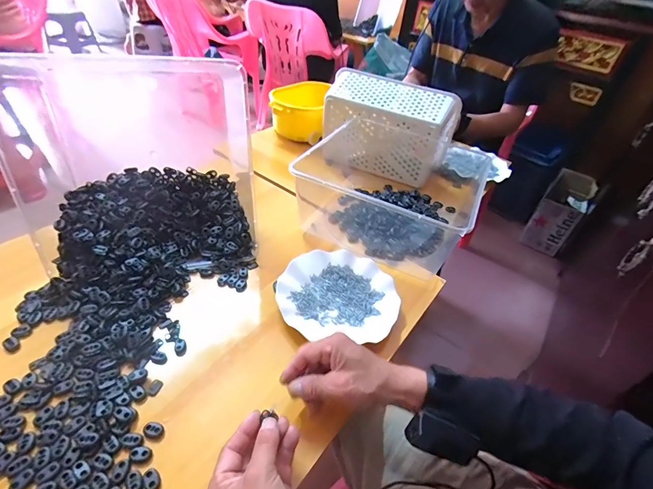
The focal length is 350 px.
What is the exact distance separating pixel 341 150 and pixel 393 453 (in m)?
0.647

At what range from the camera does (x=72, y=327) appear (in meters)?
0.463

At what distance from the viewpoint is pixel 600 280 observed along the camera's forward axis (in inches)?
46.74

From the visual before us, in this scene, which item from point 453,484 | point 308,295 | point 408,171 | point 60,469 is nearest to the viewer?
point 60,469

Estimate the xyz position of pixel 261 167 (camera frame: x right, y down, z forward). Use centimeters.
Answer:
(-16.5, -19.5, 87.6)

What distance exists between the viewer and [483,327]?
3.870 ft

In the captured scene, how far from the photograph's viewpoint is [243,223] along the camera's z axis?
0.589m

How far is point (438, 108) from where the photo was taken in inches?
29.07

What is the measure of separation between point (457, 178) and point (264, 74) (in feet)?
5.256

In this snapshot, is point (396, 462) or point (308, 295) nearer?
point (396, 462)

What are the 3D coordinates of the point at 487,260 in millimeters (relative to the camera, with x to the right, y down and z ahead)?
(657, 65, 1411)

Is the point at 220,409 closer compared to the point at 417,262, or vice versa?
the point at 220,409

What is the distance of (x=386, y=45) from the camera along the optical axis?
1644 millimetres

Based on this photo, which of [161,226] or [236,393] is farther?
[161,226]

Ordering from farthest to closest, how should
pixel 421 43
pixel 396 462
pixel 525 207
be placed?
pixel 525 207
pixel 421 43
pixel 396 462

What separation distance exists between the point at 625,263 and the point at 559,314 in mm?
435

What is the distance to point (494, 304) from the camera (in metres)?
1.388

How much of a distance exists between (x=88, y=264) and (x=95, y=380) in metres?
0.180

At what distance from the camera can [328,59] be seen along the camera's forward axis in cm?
185.6

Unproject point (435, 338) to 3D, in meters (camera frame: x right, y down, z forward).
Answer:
(0.365, 0.315, 1.164)

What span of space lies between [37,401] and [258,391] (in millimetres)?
245

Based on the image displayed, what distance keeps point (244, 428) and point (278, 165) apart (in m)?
0.660

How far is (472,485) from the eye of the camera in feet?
1.311
